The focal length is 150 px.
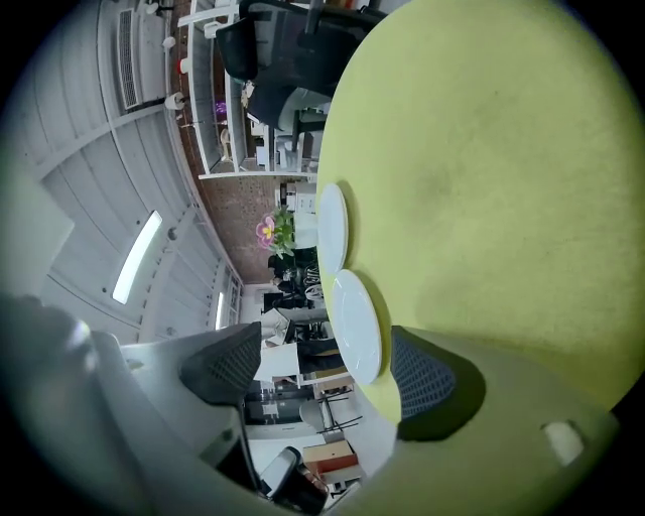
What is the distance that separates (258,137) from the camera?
66.96 inches

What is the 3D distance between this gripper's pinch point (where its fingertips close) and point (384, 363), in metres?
0.090

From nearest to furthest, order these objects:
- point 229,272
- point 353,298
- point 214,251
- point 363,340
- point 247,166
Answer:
point 363,340
point 353,298
point 247,166
point 214,251
point 229,272

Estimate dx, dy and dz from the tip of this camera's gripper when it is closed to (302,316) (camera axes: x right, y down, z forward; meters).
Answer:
(-0.299, 0.909, 2.072)

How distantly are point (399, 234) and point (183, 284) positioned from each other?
3551 millimetres

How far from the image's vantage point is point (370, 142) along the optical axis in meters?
0.130

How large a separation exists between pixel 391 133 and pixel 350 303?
0.610ft

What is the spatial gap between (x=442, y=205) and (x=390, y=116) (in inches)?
3.49

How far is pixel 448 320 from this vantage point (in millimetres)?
68

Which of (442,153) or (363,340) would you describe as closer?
(442,153)

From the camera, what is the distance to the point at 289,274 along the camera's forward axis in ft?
11.598

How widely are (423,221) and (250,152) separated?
8.900ft

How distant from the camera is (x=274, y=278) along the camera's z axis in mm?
3682

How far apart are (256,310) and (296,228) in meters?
5.353

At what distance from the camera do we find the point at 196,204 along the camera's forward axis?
2436 mm

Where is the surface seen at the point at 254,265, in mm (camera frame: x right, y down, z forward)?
(-2096, 388, 4415)

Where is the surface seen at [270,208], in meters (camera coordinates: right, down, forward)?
(-1.066, -0.905, 2.937)

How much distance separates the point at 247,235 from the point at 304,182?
1945 millimetres

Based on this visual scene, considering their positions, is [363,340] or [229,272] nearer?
[363,340]

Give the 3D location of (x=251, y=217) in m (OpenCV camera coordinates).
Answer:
(-1.526, -0.758, 3.032)

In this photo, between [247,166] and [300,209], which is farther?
[300,209]

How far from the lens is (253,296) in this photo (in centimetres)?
497.5

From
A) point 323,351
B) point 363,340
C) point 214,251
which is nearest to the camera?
point 363,340

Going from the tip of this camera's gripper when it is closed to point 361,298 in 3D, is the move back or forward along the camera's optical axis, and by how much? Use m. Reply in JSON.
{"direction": "forward", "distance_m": 0.049}

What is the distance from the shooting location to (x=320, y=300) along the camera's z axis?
132.54 inches

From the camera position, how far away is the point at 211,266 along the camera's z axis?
11.365 feet

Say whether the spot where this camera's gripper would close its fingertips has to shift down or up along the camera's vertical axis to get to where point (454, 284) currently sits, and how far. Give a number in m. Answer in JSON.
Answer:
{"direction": "up", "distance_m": 0.036}
